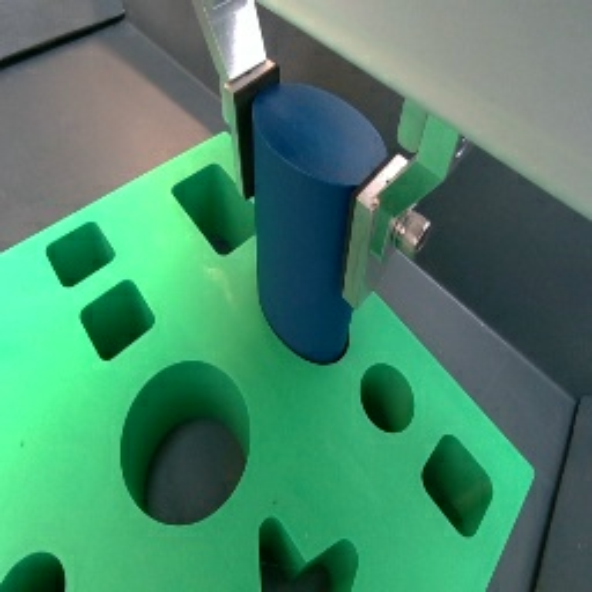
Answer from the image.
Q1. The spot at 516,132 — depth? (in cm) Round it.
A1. 6

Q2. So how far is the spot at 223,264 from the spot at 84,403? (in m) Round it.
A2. 0.08

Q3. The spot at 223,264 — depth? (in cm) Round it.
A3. 19

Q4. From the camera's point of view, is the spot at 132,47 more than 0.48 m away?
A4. nope

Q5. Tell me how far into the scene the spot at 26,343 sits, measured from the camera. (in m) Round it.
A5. 0.16

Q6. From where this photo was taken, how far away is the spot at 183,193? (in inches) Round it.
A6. 9

